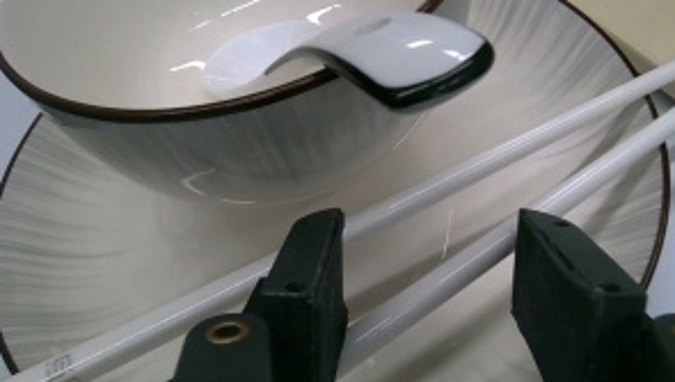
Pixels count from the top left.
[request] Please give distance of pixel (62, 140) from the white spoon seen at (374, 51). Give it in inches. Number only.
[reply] 5.1
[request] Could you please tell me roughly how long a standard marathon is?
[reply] About 42 kilometres
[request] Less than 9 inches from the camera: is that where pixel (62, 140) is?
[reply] Yes.
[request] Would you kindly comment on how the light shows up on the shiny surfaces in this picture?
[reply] Bright highlights reflect off the glossy surfaces.
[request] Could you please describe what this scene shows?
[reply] A pale bowl with a dark brown rim sits on a larger matching dish, and a glossy spoon rests in the bowl. Two thin white sticks that look like chopsticks lie diagonally across the larger dish. The black fingers of a gripper reach in from the bottom of the view.
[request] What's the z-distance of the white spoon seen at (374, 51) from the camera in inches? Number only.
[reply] 2.8
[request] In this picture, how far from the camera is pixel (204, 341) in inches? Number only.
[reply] 2.6
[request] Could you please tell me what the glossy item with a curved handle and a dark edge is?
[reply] It is a spoon.
